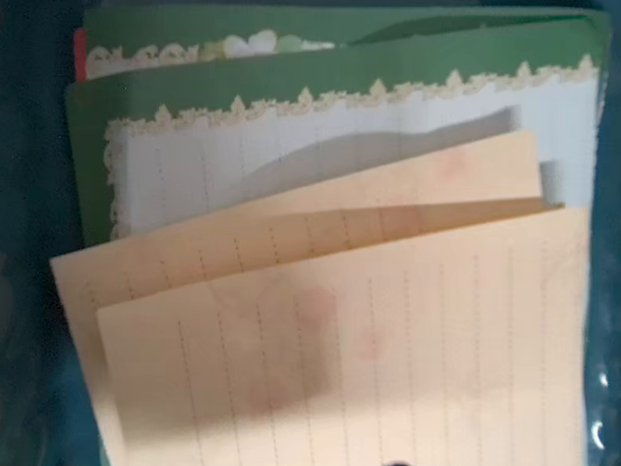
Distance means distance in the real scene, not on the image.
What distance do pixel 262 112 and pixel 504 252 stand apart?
0.06 meters

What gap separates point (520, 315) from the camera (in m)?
0.13

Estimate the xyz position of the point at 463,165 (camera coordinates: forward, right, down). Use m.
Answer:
(0.114, 0.030, -0.013)

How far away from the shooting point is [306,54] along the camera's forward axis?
0.360ft

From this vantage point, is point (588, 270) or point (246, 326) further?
point (588, 270)

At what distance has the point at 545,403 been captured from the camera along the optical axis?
0.14m

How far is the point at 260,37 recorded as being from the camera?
10.7cm

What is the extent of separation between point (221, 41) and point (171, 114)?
0.059 feet

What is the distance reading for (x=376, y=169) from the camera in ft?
0.37

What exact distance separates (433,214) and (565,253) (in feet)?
0.11

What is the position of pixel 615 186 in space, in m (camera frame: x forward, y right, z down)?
(0.137, 0.070, -0.011)

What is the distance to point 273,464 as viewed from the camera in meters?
0.12

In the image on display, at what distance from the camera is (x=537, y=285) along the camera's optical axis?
125 millimetres

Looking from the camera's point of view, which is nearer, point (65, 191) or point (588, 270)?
point (65, 191)

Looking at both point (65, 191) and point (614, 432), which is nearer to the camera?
point (65, 191)

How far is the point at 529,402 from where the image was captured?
13.3 cm

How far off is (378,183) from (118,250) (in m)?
0.06

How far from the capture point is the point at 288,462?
12.0 centimetres

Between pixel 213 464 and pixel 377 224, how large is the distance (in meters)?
0.06

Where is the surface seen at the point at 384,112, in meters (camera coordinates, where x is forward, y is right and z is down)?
(0.115, 0.015, -0.024)

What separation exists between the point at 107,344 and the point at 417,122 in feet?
0.25
